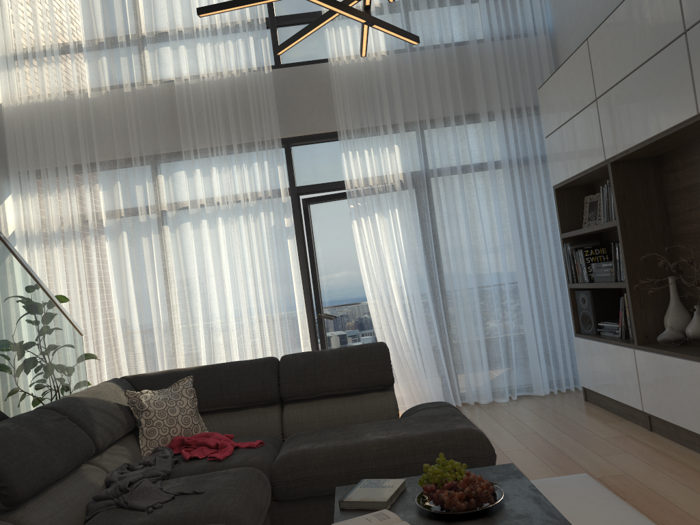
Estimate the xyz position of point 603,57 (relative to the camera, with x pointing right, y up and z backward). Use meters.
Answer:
(1.52, 1.23, -3.64)

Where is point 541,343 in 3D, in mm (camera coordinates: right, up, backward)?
(1600, -679, -5078)

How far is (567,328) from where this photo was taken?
205 inches

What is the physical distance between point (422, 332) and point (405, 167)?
1.39 metres

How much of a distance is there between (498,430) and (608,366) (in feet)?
2.85

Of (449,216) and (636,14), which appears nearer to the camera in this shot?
(636,14)

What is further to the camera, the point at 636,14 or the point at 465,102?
the point at 465,102

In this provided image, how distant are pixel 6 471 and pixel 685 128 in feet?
10.7

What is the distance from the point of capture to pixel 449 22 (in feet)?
17.1

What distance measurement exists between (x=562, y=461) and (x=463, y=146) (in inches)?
110

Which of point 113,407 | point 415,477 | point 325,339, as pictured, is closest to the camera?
point 415,477

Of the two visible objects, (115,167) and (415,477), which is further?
(115,167)

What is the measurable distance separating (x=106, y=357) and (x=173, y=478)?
8.74ft

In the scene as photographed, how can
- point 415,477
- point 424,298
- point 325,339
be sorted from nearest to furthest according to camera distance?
point 415,477 < point 424,298 < point 325,339

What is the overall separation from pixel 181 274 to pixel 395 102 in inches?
90.6

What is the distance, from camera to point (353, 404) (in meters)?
3.35

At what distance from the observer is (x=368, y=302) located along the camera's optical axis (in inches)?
195

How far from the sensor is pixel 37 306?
10.3ft

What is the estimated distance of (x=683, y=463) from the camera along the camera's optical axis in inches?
121

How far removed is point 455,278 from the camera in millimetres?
5162

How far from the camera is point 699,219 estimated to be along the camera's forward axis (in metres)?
3.45

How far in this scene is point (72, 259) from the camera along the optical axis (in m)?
5.05

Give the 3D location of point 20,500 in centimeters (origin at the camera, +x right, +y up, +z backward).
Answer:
(-110, -80, -202)
